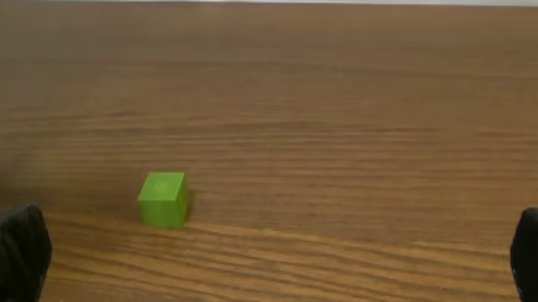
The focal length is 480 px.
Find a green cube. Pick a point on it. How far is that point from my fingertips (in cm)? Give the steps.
Where the fingertips would meet: pixel (279, 232), depth ~ 9.9 cm
Green cube: pixel (164, 199), depth ~ 31.9 cm
Forward = object depth - fingertip depth = 31.9 - 9.9 = 22.0 cm
Right of the fingertips ~ -7.7 cm
Down from the fingertips ~ 4.5 cm
Straight-line distance = sqrt(forward**2 + right**2 + down**2) = sqrt(22.0**2 + (-7.7)**2 + 4.5**2) = 23.7 cm
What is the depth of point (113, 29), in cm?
61.3
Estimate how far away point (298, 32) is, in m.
0.578
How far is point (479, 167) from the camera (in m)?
0.364
